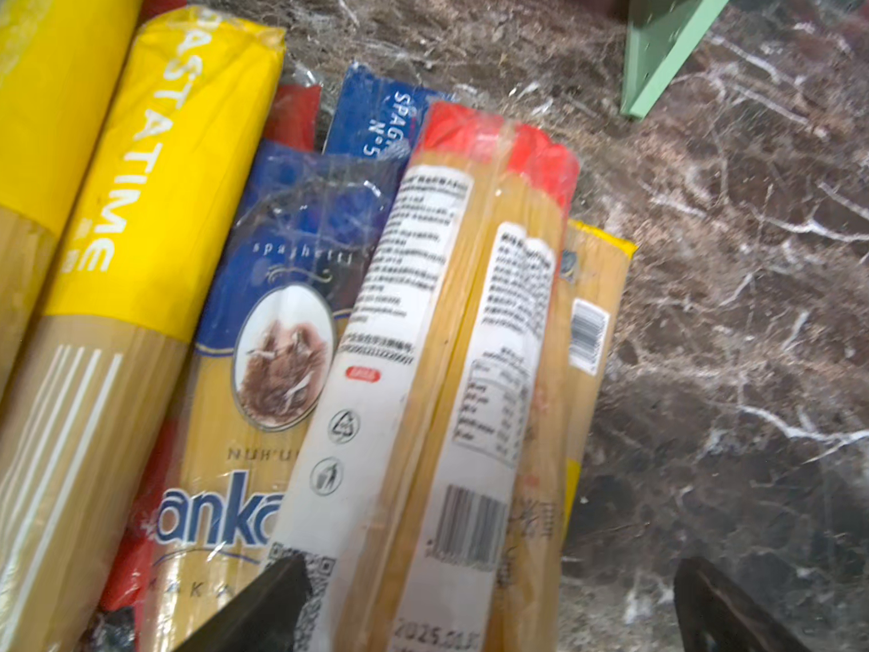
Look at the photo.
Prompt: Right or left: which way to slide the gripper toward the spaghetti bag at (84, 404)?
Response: Left

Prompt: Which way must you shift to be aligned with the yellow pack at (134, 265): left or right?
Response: Left

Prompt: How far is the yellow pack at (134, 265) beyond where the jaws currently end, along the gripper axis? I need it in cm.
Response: Roughly 7.7 centimetres

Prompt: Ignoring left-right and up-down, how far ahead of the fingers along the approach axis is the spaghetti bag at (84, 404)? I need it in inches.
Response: Roughly 1.8 inches

